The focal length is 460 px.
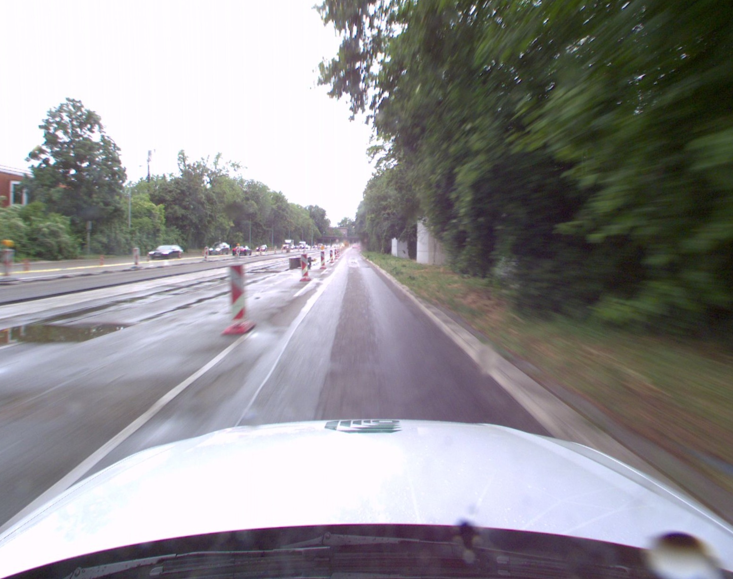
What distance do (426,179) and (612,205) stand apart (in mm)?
4373

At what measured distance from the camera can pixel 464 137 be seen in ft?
28.4

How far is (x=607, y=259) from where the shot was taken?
807 cm

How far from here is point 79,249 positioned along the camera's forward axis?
41.7 m

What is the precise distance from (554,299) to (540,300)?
288mm

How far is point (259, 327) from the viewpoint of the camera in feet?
28.7

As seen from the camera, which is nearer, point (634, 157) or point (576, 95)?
point (576, 95)

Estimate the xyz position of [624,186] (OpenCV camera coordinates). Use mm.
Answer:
(3352, -1342, 5931)

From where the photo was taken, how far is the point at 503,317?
790cm

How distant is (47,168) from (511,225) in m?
43.9

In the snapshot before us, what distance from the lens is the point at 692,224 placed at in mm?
5476

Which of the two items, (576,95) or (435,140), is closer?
(576,95)

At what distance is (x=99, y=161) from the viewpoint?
41.7 meters

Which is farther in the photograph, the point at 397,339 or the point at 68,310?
the point at 68,310

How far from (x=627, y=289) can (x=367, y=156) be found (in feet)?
101

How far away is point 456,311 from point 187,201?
5869 cm

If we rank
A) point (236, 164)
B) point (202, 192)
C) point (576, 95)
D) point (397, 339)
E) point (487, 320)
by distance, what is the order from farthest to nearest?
point (236, 164) → point (202, 192) → point (487, 320) → point (397, 339) → point (576, 95)

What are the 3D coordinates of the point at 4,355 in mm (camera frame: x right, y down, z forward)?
(-5125, 906, 6478)

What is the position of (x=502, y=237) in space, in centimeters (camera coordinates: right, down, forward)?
(249, -95, 838)

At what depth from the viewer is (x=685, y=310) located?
6893 millimetres

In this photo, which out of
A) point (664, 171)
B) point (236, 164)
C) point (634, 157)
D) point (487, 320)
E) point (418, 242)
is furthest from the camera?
point (236, 164)

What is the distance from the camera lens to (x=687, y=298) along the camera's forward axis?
5704 mm

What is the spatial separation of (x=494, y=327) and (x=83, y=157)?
144 ft
